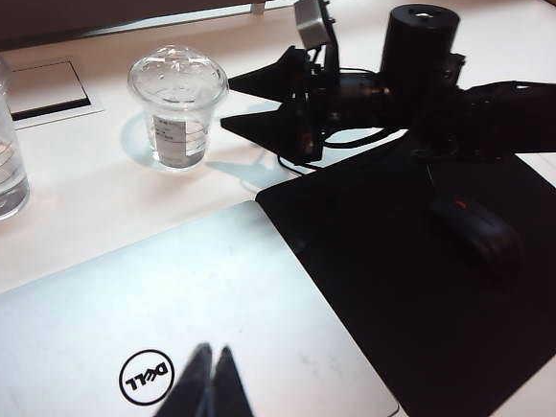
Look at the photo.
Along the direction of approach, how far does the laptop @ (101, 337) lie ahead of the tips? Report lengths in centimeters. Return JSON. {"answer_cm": 17.8}
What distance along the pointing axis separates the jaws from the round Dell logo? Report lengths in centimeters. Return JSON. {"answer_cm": 15.7}
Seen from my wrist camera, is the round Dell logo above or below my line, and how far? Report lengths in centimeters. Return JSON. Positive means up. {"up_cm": -20.5}
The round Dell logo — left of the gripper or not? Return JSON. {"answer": true}
